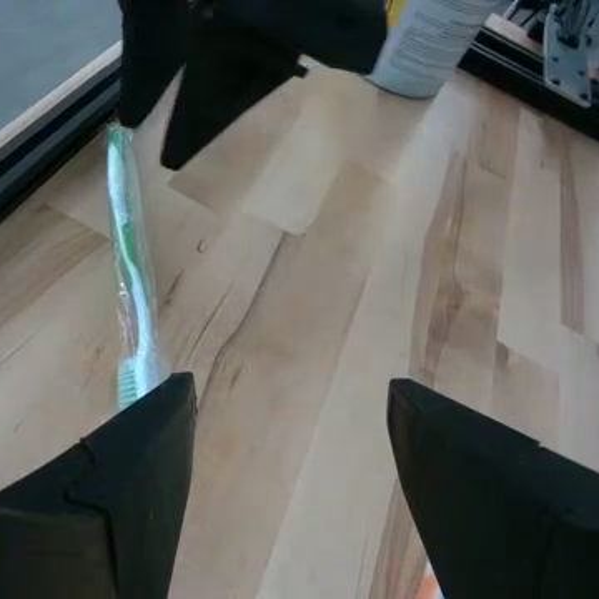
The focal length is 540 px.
Q: lateral offset of the toothbrush @ 137,368 from the end effector's fingertips. Answer in a sentence.

Centering the tool tip on the toothbrush @ 137,368 calls for a sideways translation of 5.7 cm left.

Along the approach vector, what's the offset from the TCP to the toothbrush @ 137,368? Answer in a sentence.

Along the gripper's pointing direction, the toothbrush @ 137,368 lies ahead of the fingertips by 11.5 cm.

